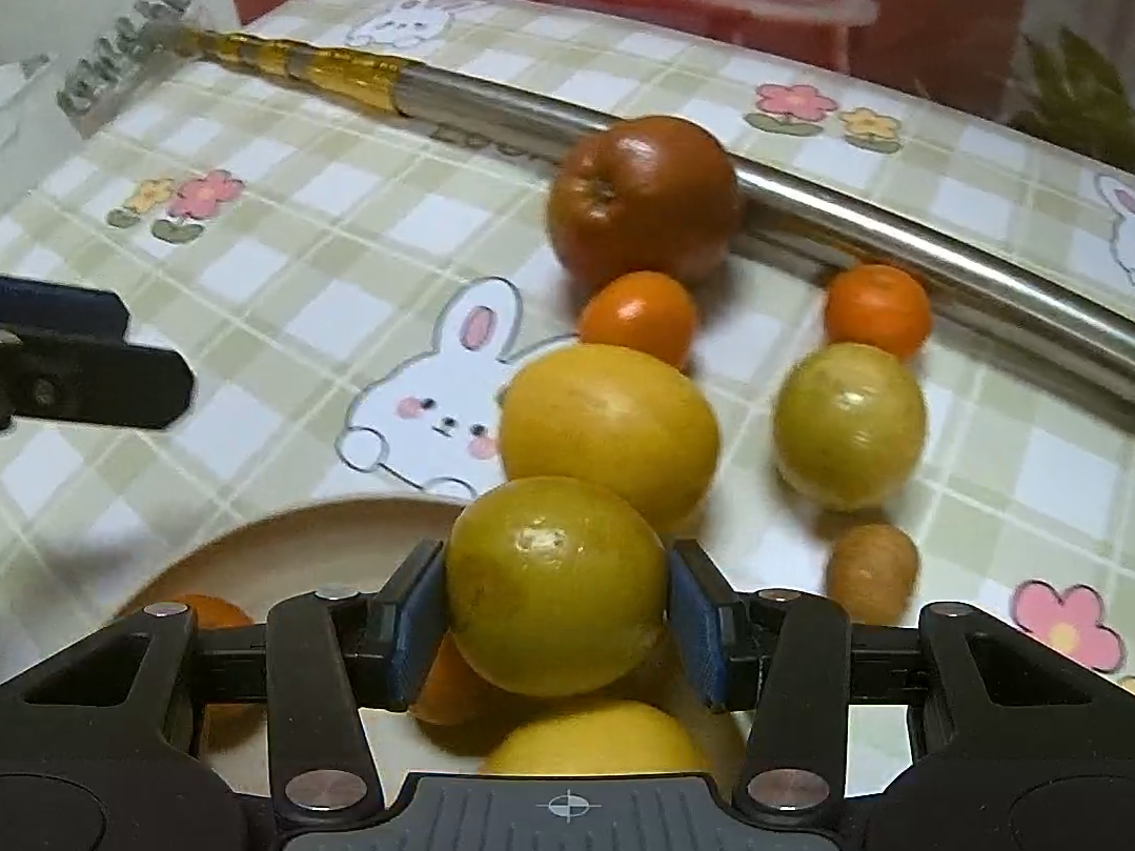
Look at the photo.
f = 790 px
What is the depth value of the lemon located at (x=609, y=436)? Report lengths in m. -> Approx. 0.196m
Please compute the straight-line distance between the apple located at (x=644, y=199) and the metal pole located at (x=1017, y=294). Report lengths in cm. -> Approx. 13.3cm
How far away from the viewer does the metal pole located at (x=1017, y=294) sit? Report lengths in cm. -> Approx. 23.6cm
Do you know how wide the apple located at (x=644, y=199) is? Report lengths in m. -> Approx. 0.066m
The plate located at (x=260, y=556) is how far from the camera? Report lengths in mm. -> Approx. 212mm
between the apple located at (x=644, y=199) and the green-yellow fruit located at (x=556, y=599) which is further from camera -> The apple
